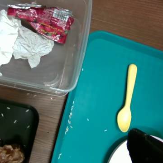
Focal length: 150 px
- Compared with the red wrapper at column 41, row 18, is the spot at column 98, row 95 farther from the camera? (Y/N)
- Y
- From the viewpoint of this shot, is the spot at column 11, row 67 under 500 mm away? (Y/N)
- Y
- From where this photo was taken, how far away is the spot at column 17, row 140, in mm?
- 284 mm
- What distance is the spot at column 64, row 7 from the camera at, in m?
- 0.302 m
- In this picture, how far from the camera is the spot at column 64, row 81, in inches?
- 12.8 in
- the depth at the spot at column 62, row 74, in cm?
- 32.8 cm
